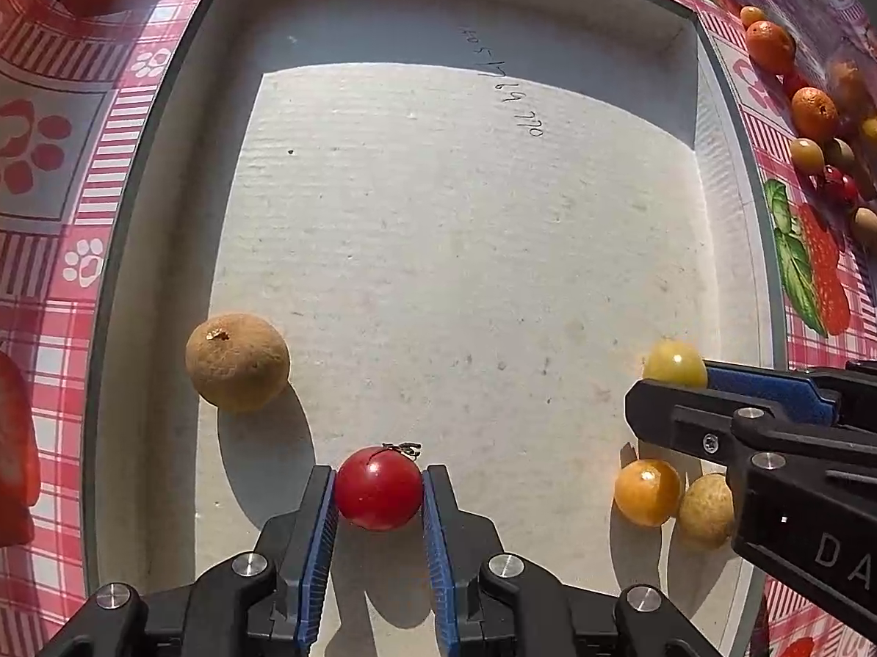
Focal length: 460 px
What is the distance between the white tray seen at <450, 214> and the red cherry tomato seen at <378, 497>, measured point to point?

0.087 m

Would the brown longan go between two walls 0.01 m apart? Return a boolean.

false

